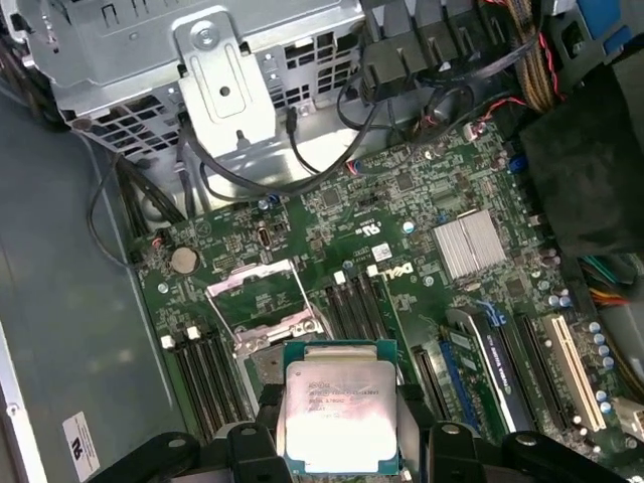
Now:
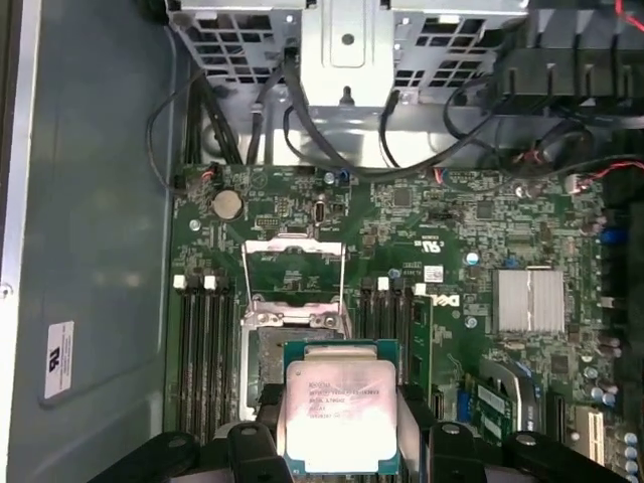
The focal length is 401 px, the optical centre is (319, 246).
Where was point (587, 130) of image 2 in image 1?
[461, 84]
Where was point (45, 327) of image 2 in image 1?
[59, 425]
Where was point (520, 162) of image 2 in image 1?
[418, 130]
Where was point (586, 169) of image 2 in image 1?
[476, 114]
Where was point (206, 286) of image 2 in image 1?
[191, 337]
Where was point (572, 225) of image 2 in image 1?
[482, 167]
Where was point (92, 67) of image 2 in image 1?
[18, 197]
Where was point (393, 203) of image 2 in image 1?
[325, 205]
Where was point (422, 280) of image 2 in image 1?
[373, 261]
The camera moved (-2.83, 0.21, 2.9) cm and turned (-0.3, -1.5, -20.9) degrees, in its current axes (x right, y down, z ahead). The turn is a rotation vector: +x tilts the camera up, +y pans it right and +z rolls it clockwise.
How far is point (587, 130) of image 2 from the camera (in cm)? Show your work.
Match in image 1: (461, 84)
Lens distortion: small
Corrected for the turn = (461, 84) rotated by (0.3, 1.5, 20.9) degrees = (523, 144)
Disparity in x = 523 − 587 = -64 px
Pixels from centre = 523 − 319 = 204 px
Depth = (focal length × move right − pixels from centre × move ahead) ÷ disparity = (401 × (-2.83) − 204 × 2.9) ÷ (-64) = (-1134.83 − 591.6) ÷ (-64) = -1726.43 ÷ (-64) = 27.0 cm
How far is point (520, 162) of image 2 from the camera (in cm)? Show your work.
Match in image 1: (418, 130)
Lens distortion: small
Corrected for the turn = (418, 130) rotated by (0.3, 1.5, 20.9) degrees = (465, 172)
Disparity in x = 465 − 520 = -55 px
Pixels from centre = 465 − 319 = 146 px
Depth = (focal length × move right − pixels from centre × move ahead) ÷ disparity = (401 × (-2.83) − 146 × 2.9) ÷ (-55) = (-1134.83 − 423.4) ÷ (-55) = -1558.23 ÷ (-55) = 28.3 cm
